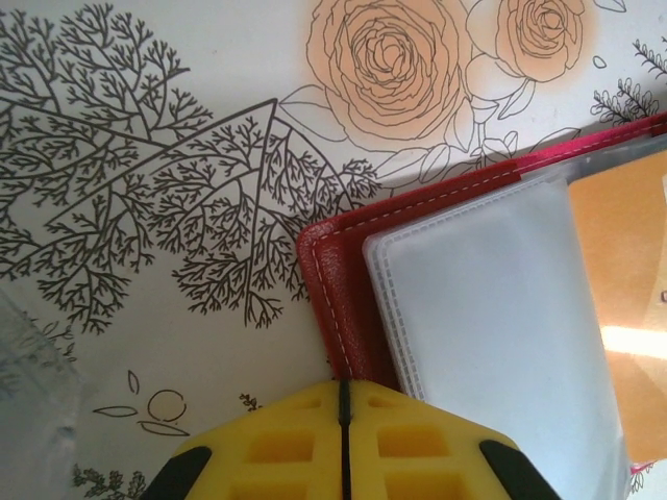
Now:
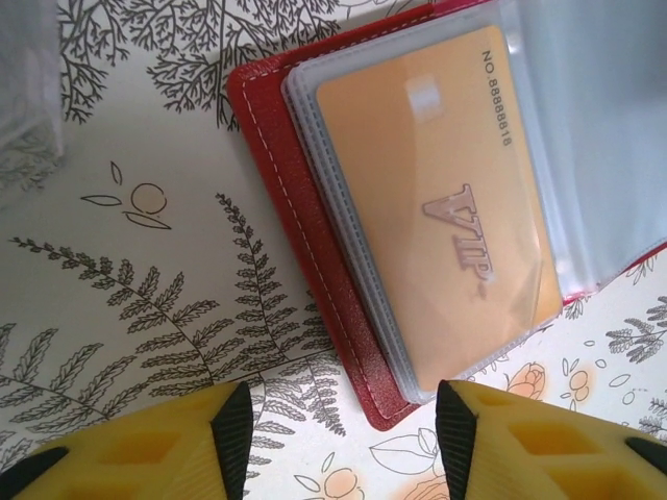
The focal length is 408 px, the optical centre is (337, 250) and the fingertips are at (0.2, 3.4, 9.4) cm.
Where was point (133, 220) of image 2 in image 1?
[149, 429]
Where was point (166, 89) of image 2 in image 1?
[191, 290]
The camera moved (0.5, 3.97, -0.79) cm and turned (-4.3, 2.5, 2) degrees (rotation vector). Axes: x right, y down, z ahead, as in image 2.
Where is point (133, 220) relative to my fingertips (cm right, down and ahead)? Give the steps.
Same point in image 1: (149, 429)
Lens distortion: small
Corrected for the turn = (149, 429) rotated by (4.3, -2.5, -2) degrees = (139, 403)
Disparity in y = 403 - 220 = 183 px
Pixels from centre = 403 - 250 = 153 px
Depth = (focal length * move down - pixels from centre * move ahead) / disparity = (408 * 3.97 - 153 * (-0.79)) / 183 = (1619.76 - (-120.87)) / 183 = 1740.63 / 183 = 9.5 cm
Right of the camera = (x - centre x) * depth / focal length = (133 - 337) * 9.5 / 408 = -4.8 cm
Down from the camera = (y - centre y) * depth / focal length = (220 - 250) * 9.5 / 408 = -0.7 cm
From the fingertips = (right, down, depth) - fingertips = (-4.8, -0.7, 9.5) - (0.2, 3.4, 9.4) = (-5.0, -4.1, 0.1) cm
Is that point where the fingertips would close? no
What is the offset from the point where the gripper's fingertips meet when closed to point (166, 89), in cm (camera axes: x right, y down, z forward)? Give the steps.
Same point in image 1: (191, 290)
Lens distortion: small
Corrected for the turn = (191, 290) rotated by (4.3, -2.5, -2) degrees = (172, 265)
Disparity in y = 265 - 89 = 176 px
Pixels from centre = 265 - 250 = 15 px
Depth = (focal length * move down - pixels from centre * move ahead) / disparity = (408 * 3.97 - 15 * (-0.79)) / 176 = (1619.76 - (-11.85)) / 176 = 1631.61 / 176 = 9.3 cm
Right of the camera = (x - centre x) * depth / focal length = (166 - 337) * 9.3 / 408 = -3.9 cm
Down from the camera = (y - centre y) * depth / focal length = (89 - 250) * 9.3 / 408 = -3.7 cm
From the fingertips = (right, down, depth) - fingertips = (-3.9, -3.7, 9.3) - (0.2, 3.4, 9.4) = (-4.1, -7.1, -0.1) cm
Is that point where the fingertips would close? no
